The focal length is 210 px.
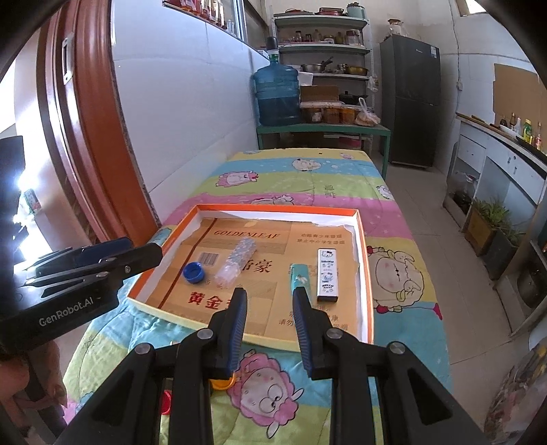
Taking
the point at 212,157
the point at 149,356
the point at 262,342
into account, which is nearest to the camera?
the point at 149,356

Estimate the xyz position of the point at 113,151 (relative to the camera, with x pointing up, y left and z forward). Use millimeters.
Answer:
(155, 281, 269)

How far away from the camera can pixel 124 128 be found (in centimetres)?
28.0

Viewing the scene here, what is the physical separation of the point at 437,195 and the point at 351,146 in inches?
34.87

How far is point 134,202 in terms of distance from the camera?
0.34m

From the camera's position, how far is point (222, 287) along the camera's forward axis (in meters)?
0.27

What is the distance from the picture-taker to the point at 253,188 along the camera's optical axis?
0.49 m

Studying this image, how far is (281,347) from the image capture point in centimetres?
19.3

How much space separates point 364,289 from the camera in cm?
23.1

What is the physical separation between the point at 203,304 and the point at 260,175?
402mm

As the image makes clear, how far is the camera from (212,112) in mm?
606

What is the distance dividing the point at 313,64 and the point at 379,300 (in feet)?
7.66

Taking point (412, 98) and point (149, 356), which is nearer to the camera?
point (149, 356)

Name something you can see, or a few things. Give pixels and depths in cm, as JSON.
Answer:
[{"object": "teal lighter", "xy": [299, 276], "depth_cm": 25.7}, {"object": "white lighter", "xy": [327, 274], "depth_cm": 25.5}]

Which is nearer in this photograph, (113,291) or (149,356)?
(149,356)

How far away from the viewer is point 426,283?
235mm

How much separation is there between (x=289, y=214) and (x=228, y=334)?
11.63 inches

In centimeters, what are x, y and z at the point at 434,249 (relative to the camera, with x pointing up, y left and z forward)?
(-6.1, -93.5, 94.2)
